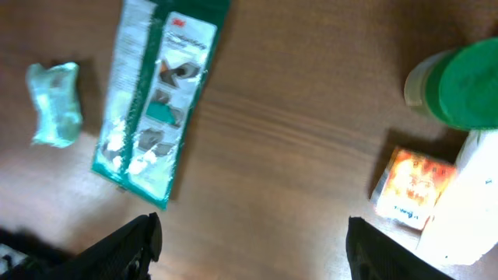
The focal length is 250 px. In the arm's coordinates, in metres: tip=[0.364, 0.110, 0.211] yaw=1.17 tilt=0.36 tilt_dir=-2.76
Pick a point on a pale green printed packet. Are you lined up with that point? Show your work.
Pale green printed packet: at (168, 31)
Going straight down, the gripper lands at: (294, 137)
Gap right in the picture ≈ -0.153 m
Gap up in the picture ≈ 0.125 m
Picture right, in the arm's axes = (cos(yaw), sin(yaw)) = (cos(1.17), sin(1.17)) = (0.390, 0.921)
Picture up, in the arm's axes = (-sin(yaw), cos(yaw)) = (-0.921, 0.390)
Move = gap right * picture right + gap up * picture up = -0.153 * (0.390, 0.921) + 0.125 * (-0.921, 0.390) = (-0.175, -0.092) m
Goal = tip + move = (0.364, 0.110) + (-0.175, -0.092) = (0.189, 0.018) m
Length of the move = sqrt((-0.175)^2 + (-0.092)^2) = 0.198 m
Lined up (within 0.02 m)? 0.198 >= 0.02, so no
